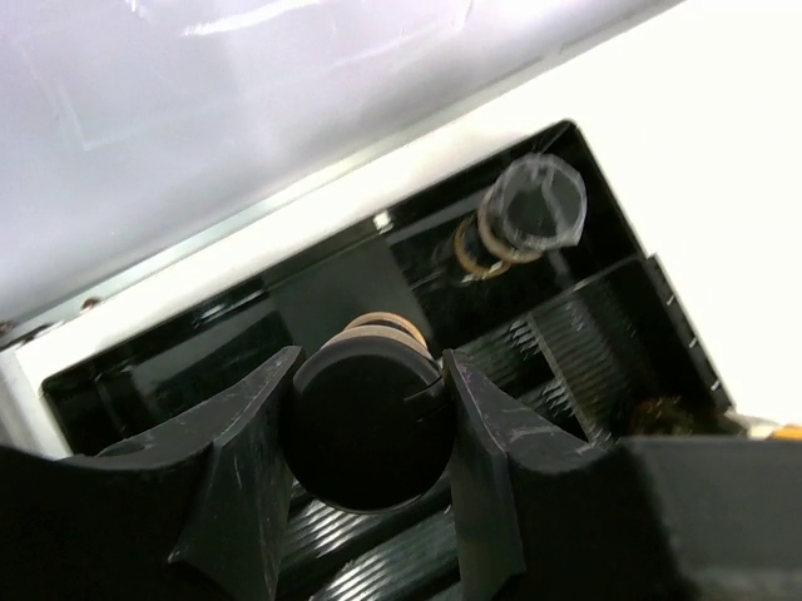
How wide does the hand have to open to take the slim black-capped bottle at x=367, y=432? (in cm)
4.2
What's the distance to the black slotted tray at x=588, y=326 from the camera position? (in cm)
30.8
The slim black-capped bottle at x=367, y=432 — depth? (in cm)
11.2
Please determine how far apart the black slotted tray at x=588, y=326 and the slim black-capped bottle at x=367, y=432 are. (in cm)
23.5
